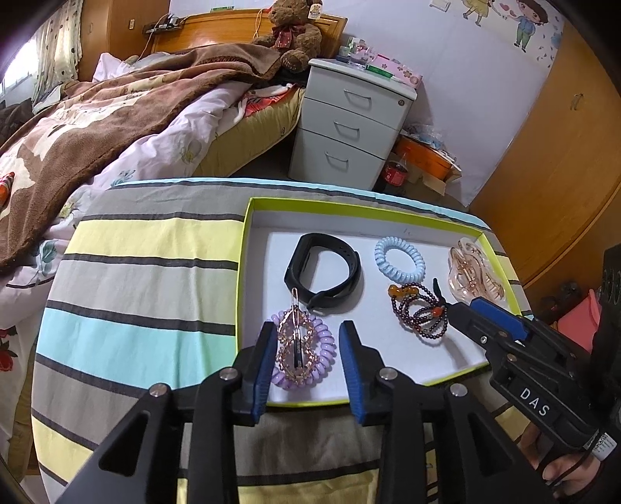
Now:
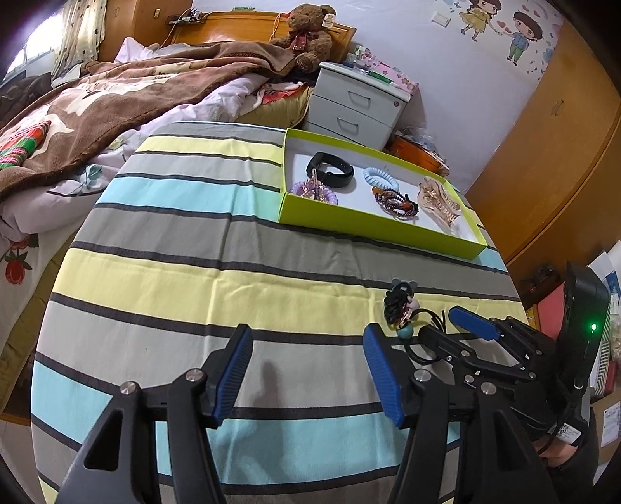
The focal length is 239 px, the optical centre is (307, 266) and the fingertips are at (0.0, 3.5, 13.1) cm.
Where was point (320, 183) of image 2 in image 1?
[305, 312]
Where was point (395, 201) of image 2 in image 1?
[421, 310]
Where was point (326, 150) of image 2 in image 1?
[315, 223]
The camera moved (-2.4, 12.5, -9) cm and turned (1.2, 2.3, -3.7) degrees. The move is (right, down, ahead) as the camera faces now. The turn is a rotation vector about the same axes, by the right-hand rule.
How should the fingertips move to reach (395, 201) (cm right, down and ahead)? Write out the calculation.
Same point in image 1: (421, 310)
Lens distortion: small
Corrected for the turn = (421, 310) rotated by (-1.2, -2.3, 3.7) degrees = (407, 321)
Shift in y = 321 - 201 = 120 px
Pixels from centre = 321 - 266 = 55 px
Depth = (focal length · move down - pixels from centre · move ahead) / shift = (239 · 12.5 - 55 · (-9)) / 120 = (2987.5 - (-495)) / 120 = 3482.5 / 120 = 29.0 cm
Right of the camera ≈ 11.6 cm
Down from the camera ≈ -8.5 cm
From the fingertips = (right, down, depth) - fingertips = (11.6, -8.5, 29.0) - (0.0, 3.5, 13.1) = (11.6, -12.0, 15.9) cm
Would the fingertips close on that exact spot? no
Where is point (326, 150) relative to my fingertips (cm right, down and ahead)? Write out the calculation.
Same point in image 1: (315, 223)
Lens distortion: too large to triangulate
Depth by eye ≈ 30.2 cm
Right of the camera ≈ 2.6 cm
Down from the camera ≈ -16.1 cm
From the fingertips = (right, down, depth) - fingertips = (2.6, -16.1, 30.2) - (0.0, 3.5, 13.1) = (2.6, -19.6, 17.1) cm
Would the fingertips close on that exact spot? no
